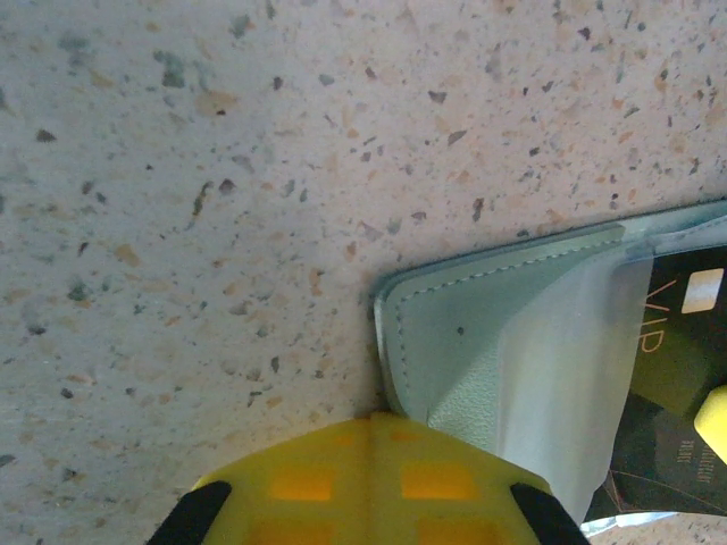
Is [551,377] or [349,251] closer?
[349,251]

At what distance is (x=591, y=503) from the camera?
126 millimetres

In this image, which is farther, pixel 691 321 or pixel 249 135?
pixel 691 321

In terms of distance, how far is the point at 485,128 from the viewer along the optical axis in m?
0.076

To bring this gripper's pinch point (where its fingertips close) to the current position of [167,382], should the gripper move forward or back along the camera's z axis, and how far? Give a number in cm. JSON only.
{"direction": "back", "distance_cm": 2.2}

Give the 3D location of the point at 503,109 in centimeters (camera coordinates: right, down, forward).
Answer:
(2.4, -2.8, 7.6)

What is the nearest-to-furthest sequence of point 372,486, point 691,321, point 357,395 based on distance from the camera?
point 372,486
point 357,395
point 691,321

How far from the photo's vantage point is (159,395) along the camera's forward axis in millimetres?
71

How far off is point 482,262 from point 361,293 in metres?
0.024

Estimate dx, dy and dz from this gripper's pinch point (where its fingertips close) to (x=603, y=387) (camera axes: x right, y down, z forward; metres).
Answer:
(0.059, -0.005, 0.017)

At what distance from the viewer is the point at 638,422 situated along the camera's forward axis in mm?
119

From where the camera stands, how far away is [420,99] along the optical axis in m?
0.070

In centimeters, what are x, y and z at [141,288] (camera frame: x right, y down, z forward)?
(-3.3, 0.3, 6.4)

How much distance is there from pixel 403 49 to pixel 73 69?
0.145 ft

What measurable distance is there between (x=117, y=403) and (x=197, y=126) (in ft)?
0.146

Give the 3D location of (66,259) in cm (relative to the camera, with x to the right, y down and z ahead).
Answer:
(-4.0, -0.2, 5.9)

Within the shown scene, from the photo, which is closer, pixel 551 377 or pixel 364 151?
pixel 364 151

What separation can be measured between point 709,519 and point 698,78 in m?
0.175

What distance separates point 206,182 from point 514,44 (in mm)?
54

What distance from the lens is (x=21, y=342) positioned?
0.200 ft

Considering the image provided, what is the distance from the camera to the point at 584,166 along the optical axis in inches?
3.45

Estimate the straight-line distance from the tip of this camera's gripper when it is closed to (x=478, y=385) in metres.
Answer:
0.025

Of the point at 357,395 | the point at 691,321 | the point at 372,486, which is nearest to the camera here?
the point at 372,486

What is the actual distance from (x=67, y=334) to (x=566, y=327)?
94mm

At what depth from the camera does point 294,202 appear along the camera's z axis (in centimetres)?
6.8

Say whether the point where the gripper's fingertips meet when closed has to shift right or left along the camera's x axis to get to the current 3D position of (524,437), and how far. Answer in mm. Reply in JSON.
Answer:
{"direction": "right", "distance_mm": 37}

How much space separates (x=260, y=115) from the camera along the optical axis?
0.062 metres
